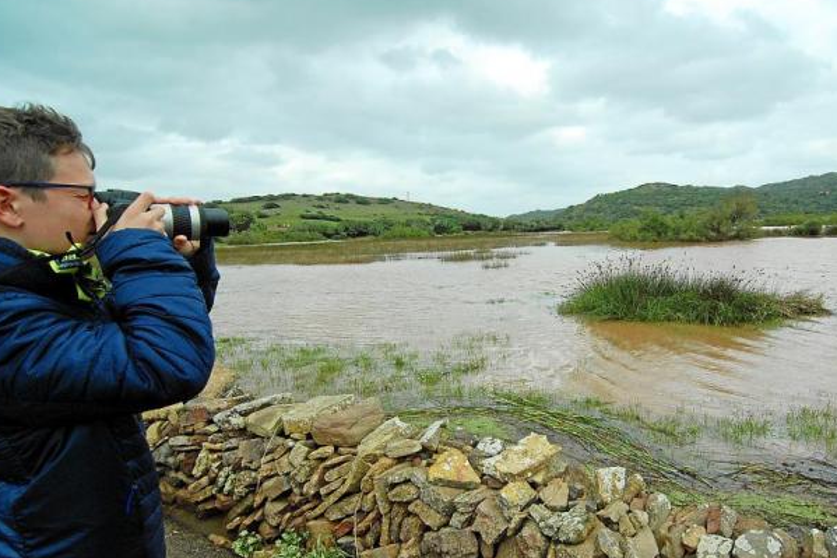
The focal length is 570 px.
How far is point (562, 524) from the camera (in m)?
3.027
